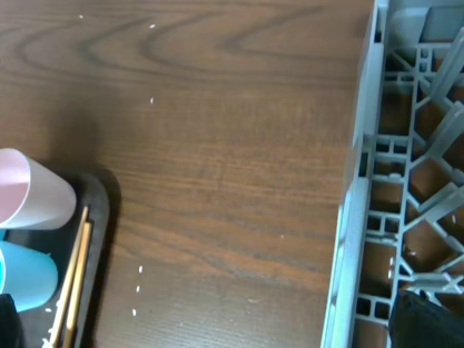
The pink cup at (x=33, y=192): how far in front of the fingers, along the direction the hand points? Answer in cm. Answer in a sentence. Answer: Counting only the direction the gripper points, the pink cup at (x=33, y=192) is ahead of the jaw tips by 22.6 centimetres.
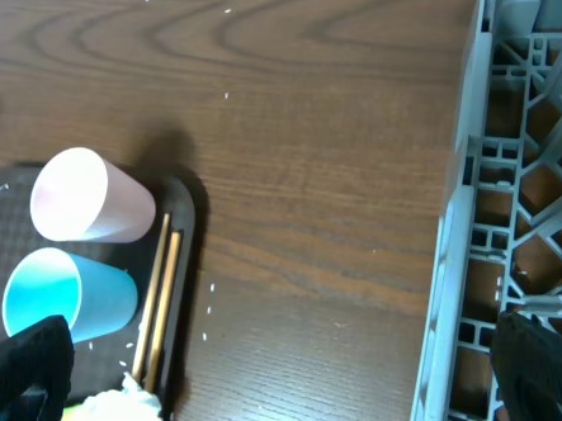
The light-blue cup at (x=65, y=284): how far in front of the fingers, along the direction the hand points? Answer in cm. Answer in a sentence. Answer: Counting only the direction the gripper points, the light-blue cup at (x=65, y=284) is ahead of the jaw tips by 21.7 centimetres.
